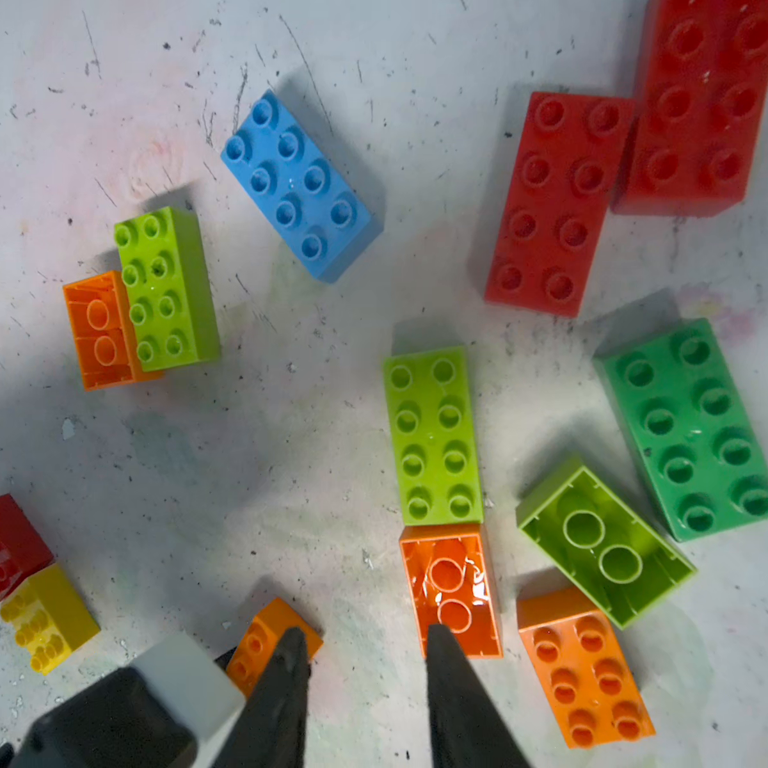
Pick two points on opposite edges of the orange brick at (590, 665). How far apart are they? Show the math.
Physical span ≈ 3.1 cm
Edge pixels: (542, 686), (621, 652)
Apparent span = √((621 - 542)² + (686 - 652)²) = 86 px
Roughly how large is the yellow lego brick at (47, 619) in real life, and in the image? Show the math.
Physical span ≈ 4.8 cm
Edge pixels: (24, 581), (70, 655)
Apparent span = √((70 - 24)² + (655 - 581)²) = 87 px
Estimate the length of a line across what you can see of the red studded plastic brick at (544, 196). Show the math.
Physical span ≈ 3.1 cm
Edge pixels: (510, 188), (605, 212)
Apparent span = √((605 - 510)² + (212 - 188)²) = 98 px
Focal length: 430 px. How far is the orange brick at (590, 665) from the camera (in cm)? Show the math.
Distance from the camera = focal length × physical span / apparent span = 430 × 3.1 / 86 = 15.5 cm
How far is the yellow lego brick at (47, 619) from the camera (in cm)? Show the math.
Distance from the camera = focal length × physical span / apparent span = 430 × 4.8 / 87 = 23.7 cm
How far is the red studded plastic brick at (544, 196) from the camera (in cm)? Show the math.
Distance from the camera = focal length × physical span / apparent span = 430 × 3.1 / 98 = 13.6 cm
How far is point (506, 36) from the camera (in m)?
0.157
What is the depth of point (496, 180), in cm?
16.4
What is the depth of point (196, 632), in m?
0.243
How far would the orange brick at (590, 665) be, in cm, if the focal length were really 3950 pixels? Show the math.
Distance from the camera = focal length × physical span / apparent span = 3950 × 3.1 / 86 = 142.4 cm
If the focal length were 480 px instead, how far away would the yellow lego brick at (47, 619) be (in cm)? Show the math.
Distance from the camera = focal length × physical span / apparent span = 480 × 4.8 / 87 = 26.5 cm
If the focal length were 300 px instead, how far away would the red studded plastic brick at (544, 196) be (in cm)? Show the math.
Distance from the camera = focal length × physical span / apparent span = 300 × 3.1 / 98 = 9.5 cm
